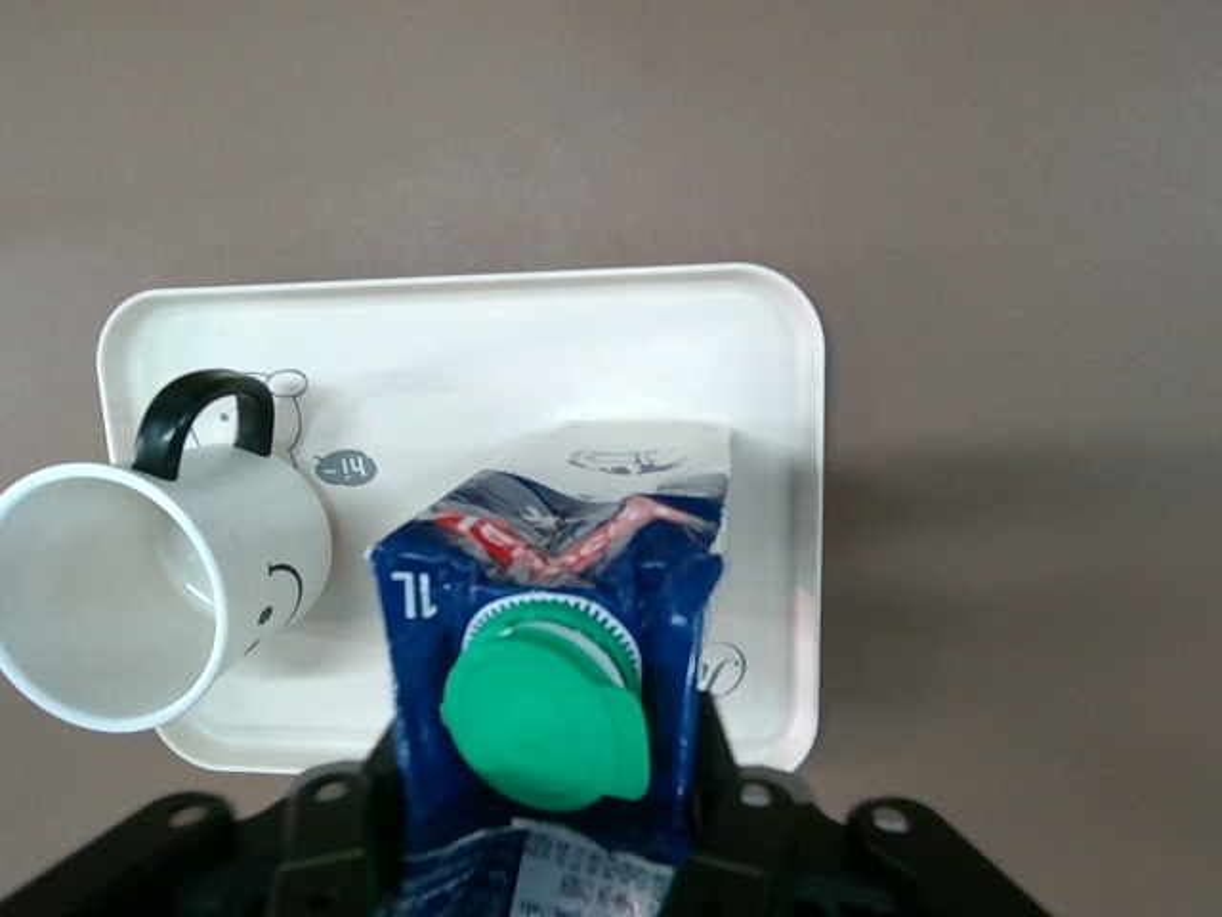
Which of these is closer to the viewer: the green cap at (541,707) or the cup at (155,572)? The green cap
